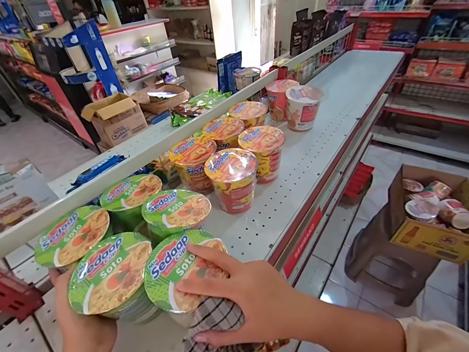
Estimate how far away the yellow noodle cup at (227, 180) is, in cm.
47.4
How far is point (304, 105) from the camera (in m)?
0.626
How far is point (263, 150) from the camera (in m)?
0.481
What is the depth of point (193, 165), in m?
0.475
